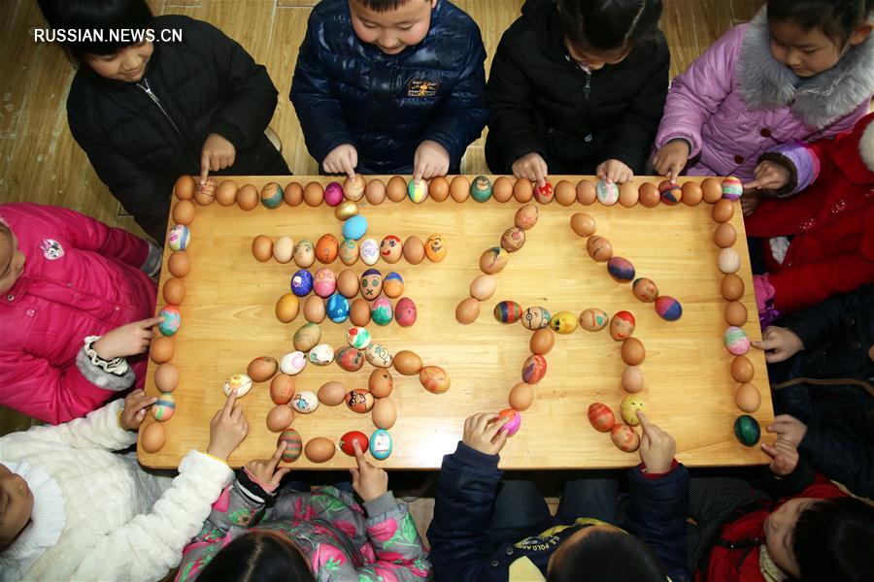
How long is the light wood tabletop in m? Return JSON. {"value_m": 1.20}
